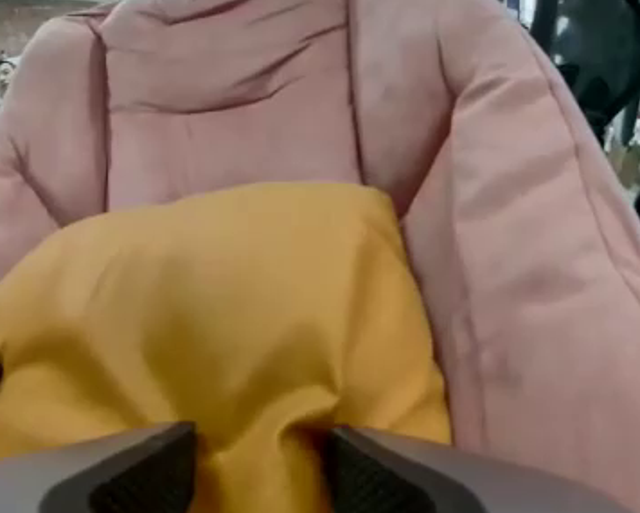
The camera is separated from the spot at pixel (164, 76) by 29.0 cm.
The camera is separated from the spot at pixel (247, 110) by 31.3 cm.
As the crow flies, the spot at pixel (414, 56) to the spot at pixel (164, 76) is 29.9 cm.
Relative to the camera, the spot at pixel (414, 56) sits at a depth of 22.4 cm.
